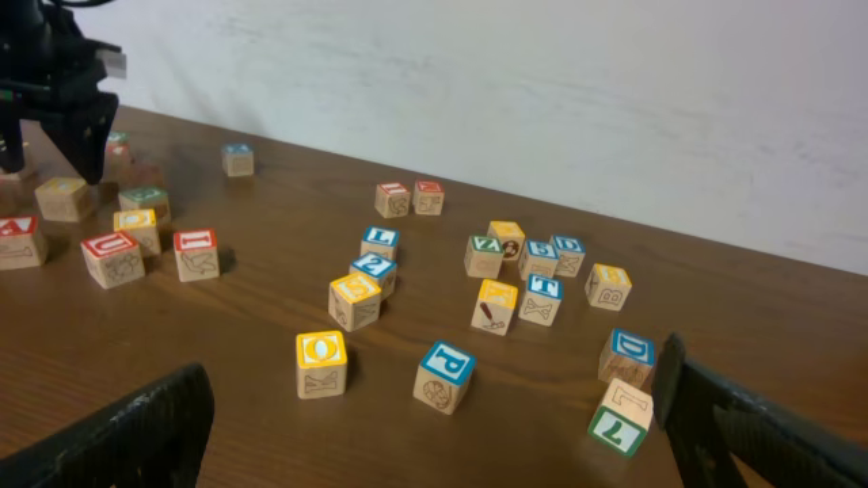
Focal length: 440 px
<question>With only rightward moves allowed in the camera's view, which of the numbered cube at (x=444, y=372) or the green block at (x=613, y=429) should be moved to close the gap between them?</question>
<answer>the numbered cube</answer>
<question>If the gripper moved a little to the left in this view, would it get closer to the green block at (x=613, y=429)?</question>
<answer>no</answer>
